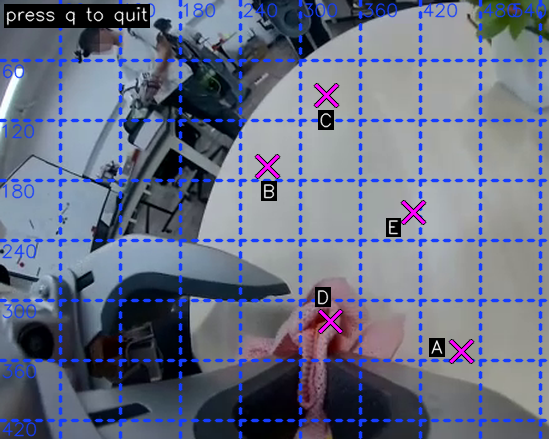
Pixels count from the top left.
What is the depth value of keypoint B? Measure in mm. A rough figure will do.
It's 234 mm away.
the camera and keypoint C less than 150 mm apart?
No.
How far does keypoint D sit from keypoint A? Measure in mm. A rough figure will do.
Around 81 mm.
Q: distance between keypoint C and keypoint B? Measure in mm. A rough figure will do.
Roughly 122 mm in a straight line.
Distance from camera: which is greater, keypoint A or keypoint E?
I'd go with keypoint E.
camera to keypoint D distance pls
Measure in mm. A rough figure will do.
Maybe 91 mm.
